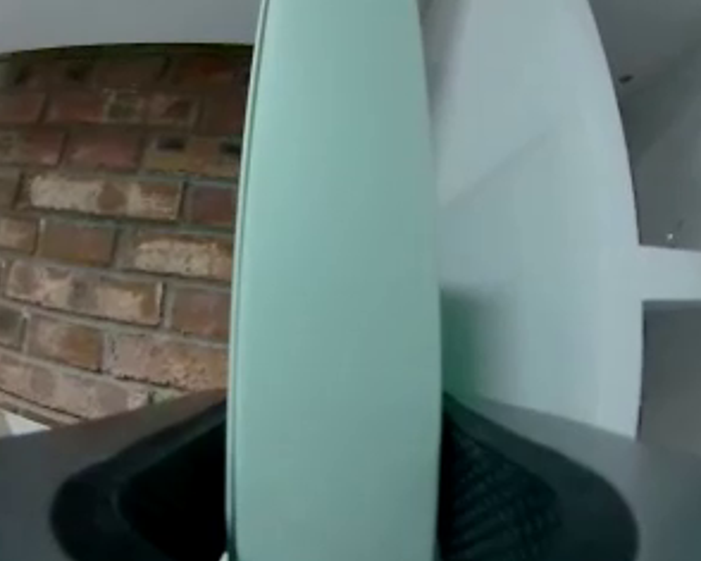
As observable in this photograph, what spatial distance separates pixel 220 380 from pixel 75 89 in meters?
0.43

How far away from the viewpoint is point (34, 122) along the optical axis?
0.36 metres

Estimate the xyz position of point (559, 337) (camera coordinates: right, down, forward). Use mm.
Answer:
(64, 19, 104)

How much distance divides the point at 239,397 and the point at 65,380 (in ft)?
1.41

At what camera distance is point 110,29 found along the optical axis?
289mm

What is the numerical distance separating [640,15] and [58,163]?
0.65 metres

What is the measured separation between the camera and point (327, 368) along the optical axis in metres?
0.07

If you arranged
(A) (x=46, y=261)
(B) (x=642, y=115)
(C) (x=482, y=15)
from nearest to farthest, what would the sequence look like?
1. (C) (x=482, y=15)
2. (B) (x=642, y=115)
3. (A) (x=46, y=261)

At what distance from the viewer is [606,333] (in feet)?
0.28

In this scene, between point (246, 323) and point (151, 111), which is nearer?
point (246, 323)

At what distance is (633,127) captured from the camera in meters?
0.33

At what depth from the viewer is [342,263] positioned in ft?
0.22

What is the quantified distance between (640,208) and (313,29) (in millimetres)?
427

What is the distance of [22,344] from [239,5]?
0.46m

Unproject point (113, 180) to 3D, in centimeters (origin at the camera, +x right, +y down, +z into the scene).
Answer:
(-28.2, -11.1, 36.7)

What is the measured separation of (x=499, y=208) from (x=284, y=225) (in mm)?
115

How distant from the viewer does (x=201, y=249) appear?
0.37 metres

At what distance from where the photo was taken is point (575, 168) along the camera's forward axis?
0.10 meters

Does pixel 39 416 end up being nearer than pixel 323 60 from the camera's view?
No

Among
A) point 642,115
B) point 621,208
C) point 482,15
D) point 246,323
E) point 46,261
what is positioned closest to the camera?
point 246,323

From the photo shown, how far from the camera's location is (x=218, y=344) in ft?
1.21

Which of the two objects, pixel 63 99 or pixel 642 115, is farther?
pixel 63 99

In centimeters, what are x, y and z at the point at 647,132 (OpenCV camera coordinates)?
(32.9, -14.9, 31.1)
